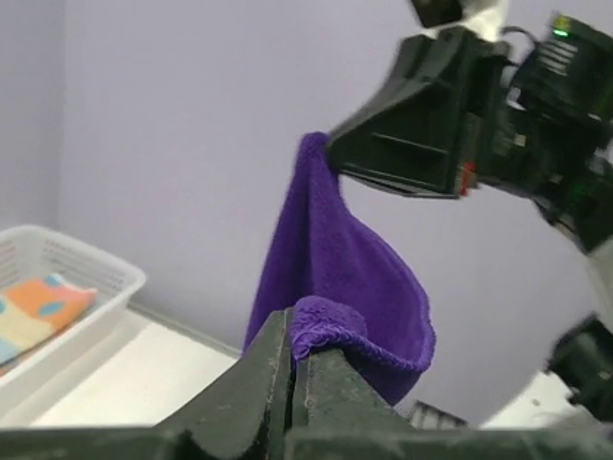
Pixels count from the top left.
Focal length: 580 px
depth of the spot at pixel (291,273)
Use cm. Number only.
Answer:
30.5
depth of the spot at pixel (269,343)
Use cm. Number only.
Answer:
11.5
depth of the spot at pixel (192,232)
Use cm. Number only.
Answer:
100.0
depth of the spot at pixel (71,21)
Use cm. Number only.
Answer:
93.5
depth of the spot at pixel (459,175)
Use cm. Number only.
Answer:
33.3
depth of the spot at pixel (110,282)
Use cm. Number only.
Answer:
97.4
